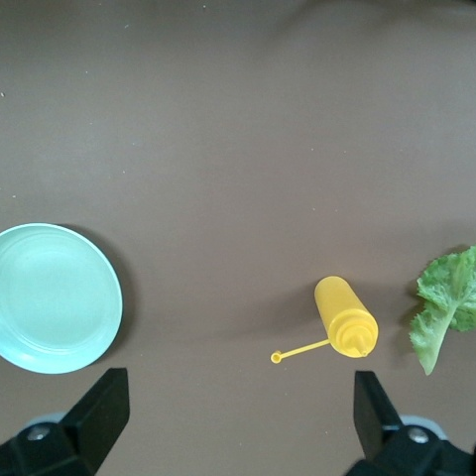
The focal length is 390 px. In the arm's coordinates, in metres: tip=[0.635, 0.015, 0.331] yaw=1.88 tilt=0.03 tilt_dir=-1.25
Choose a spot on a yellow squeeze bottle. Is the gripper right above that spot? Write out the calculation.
Yellow squeeze bottle: at (350, 324)
Spot straight below the gripper: (268, 255)
Gap right in the picture ≈ 0.080 m
Gap up in the picture ≈ -0.045 m
Picture right, in the arm's axes = (cos(yaw), sin(yaw)) = (cos(1.88), sin(1.88)) = (-0.304, 0.953)
Picture up, in the arm's axes = (-sin(yaw), cos(yaw)) = (-0.953, -0.304)
Move = gap right × picture right + gap up × picture up = 0.080 × (-0.304, 0.953) + (-0.045) × (-0.953, -0.304) = (0.019, 0.090) m
New position = tip + move = (0.635, 0.015) + (0.019, 0.090) = (0.654, 0.105) m
Length of the move = √(0.019² + 0.090²) = 0.092 m
Lined up (within 0.02 m)? 0.092 ≥ 0.02, so no
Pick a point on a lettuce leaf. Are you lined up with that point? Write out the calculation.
Lettuce leaf: at (462, 287)
Spot straight below the gripper: (268, 255)
Gap right in the picture ≈ 0.244 m
Gap up in the picture ≈ -0.041 m
Picture right, in the arm's axes = (cos(yaw), sin(yaw)) = (cos(1.88), sin(1.88)) = (-0.304, 0.953)
Picture up, in the arm's axes = (-sin(yaw), cos(yaw)) = (-0.953, -0.304)
Move = gap right × picture right + gap up × picture up = 0.244 × (-0.304, 0.953) + (-0.041) × (-0.953, -0.304) = (-0.035, 0.245) m
New position = tip + move = (0.635, 0.015) + (-0.035, 0.245) = (0.600, 0.260) m
Length of the move = √((-0.035)² + 0.245²) = 0.247 m
Lined up (within 0.02 m)? 0.247 ≥ 0.02, so no
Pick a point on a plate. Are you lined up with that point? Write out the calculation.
Plate: at (46, 297)
Spot straight below the gripper: (268, 255)
Gap right in the picture ≈ -0.297 m
Gap up in the picture ≈ -0.051 m
Picture right, in the arm's axes = (cos(yaw), sin(yaw)) = (cos(1.88), sin(1.88)) = (-0.304, 0.953)
Picture up, in the arm's axes = (-sin(yaw), cos(yaw)) = (-0.953, -0.304)
Move = gap right × picture right + gap up × picture up = -0.297 × (-0.304, 0.953) + (-0.051) × (-0.953, -0.304) = (0.139, -0.268) m
New position = tip + move = (0.635, 0.015) + (0.139, -0.268) = (0.774, -0.253) m
Length of the move = √(0.139² + (-0.268)²) = 0.302 m
Lined up (within 0.02 m)? 0.302 ≥ 0.02, so no
